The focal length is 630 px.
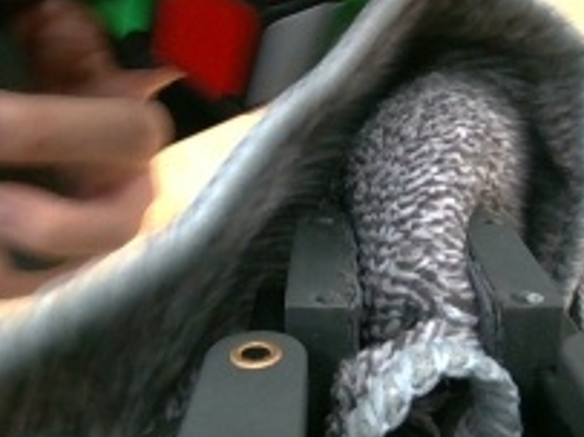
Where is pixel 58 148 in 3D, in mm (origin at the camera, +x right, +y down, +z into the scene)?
(-62, -19, 174)

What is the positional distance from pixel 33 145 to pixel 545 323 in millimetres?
142

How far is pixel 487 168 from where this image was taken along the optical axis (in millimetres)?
98

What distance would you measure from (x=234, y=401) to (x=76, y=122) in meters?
0.129

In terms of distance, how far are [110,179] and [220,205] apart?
10.9 centimetres

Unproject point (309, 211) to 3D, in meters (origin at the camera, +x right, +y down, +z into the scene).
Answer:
(0.003, -0.001, 0.104)

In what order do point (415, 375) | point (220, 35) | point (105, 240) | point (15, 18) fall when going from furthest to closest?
point (105, 240) → point (15, 18) → point (220, 35) → point (415, 375)

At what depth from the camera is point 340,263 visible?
0.086 meters

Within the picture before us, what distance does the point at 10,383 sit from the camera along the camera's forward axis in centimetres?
9.3

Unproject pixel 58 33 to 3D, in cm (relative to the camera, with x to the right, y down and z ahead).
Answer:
(-6.4, -5.1, 17.8)

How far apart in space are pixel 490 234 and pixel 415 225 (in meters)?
0.011

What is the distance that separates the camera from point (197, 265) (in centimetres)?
9.4

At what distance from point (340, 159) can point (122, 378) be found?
50 mm

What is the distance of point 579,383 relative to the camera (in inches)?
2.54

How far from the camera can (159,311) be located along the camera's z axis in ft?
0.315

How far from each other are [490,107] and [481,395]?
0.054 meters

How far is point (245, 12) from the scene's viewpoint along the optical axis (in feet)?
0.299

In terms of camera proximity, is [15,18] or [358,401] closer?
[358,401]

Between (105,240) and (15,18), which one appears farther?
(105,240)

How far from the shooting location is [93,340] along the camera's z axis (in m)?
0.095

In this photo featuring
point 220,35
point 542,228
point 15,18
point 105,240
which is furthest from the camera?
point 105,240

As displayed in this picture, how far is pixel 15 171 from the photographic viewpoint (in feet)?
0.609
